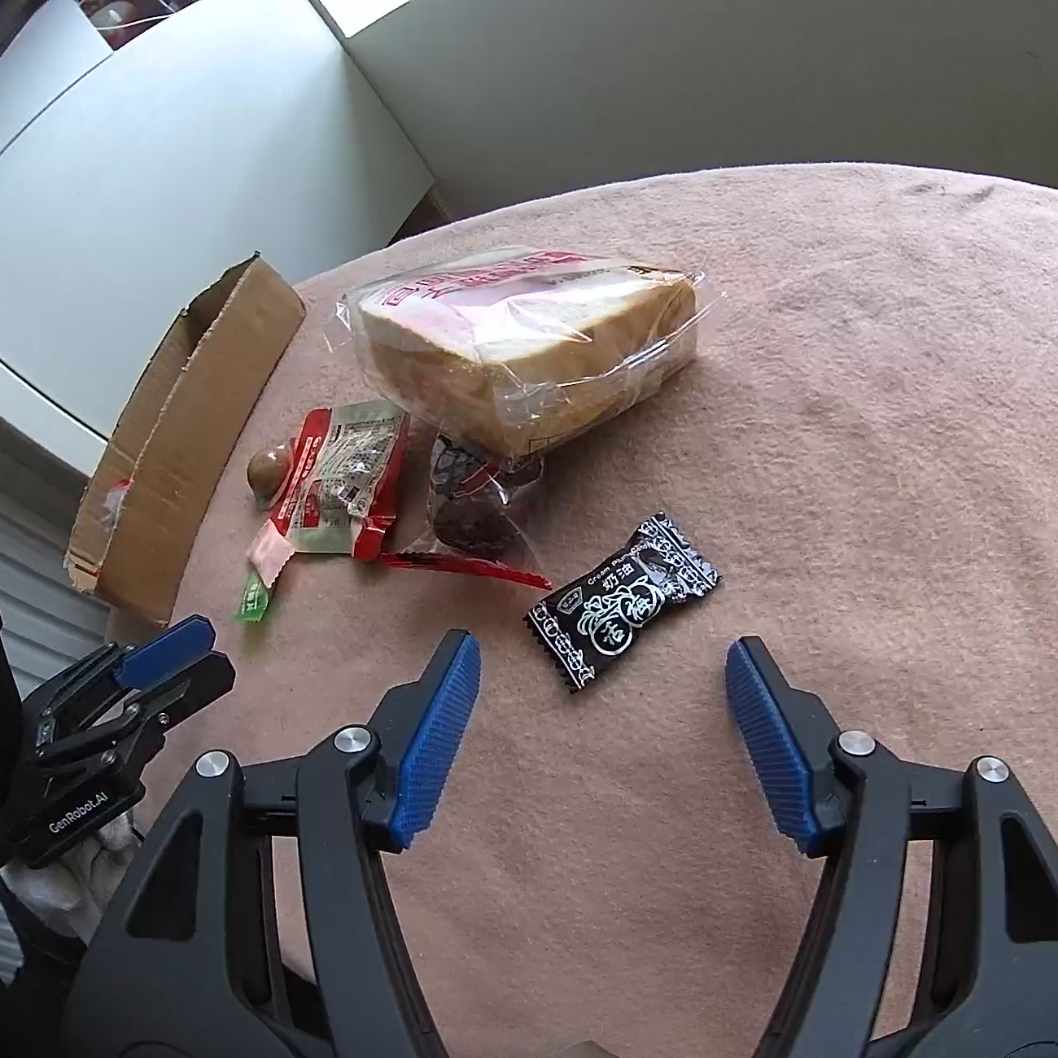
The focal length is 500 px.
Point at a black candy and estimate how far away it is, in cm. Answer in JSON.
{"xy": [622, 611], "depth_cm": 13.3}
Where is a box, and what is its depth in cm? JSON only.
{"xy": [186, 439], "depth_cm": 23.2}
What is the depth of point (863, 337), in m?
0.15
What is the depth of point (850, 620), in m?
0.12
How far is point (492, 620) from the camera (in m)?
0.15
